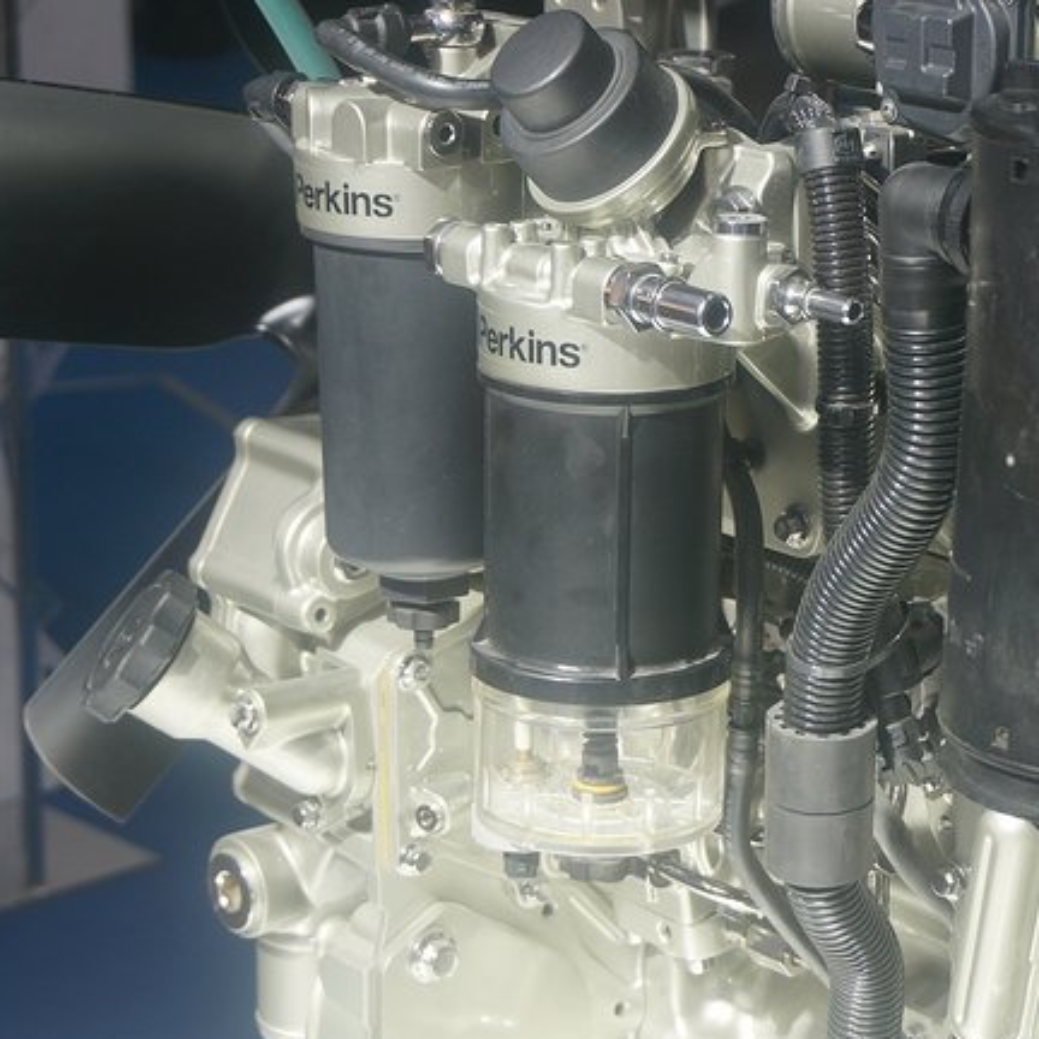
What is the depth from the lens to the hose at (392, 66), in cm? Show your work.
Edges: (316, 29), (497, 107)
Real span across the line of sight: about 8.2 cm
Span in pixels = sqrt((497 - 316)^2 + (107 - 29)^2) = 197 px
Focal length: about 3040 px
Depth = focal length * real span / span in pixels = 3040 * 8.2 / 197 = 126.5 cm
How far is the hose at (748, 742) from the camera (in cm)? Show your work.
Edges: (731, 441), (803, 964)
Real span across the line of sight: about 22.1 cm
Span in pixels = sqrt((803 - 731)^2 + (964 - 441)^2) = 528 px
Depth = focal length * real span / span in pixels = 3040 * 22.1 / 528 = 127.2 cm
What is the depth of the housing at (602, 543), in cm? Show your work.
Edges: (609, 332), (599, 859)
Real span across the line of sight: about 21.1 cm
Span in pixels = sqrt((609 - 599)^2 + (859 - 332)^2) = 527 px
Depth = focal length * real span / span in pixels = 3040 * 21.1 / 527 = 121.7 cm
